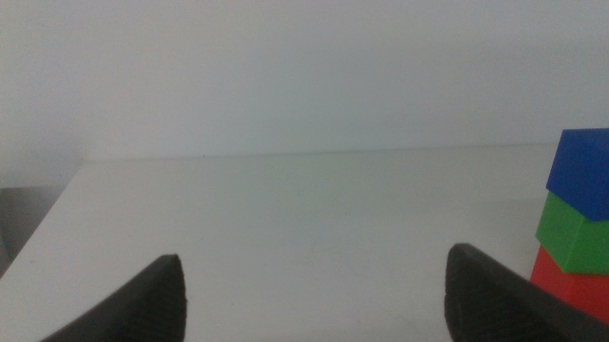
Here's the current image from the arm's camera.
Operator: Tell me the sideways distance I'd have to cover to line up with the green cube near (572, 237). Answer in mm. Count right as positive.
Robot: 193
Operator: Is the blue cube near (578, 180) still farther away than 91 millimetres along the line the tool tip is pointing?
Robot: Yes
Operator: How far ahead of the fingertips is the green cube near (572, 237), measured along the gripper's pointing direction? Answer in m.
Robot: 0.179
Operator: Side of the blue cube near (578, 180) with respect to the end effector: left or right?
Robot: right
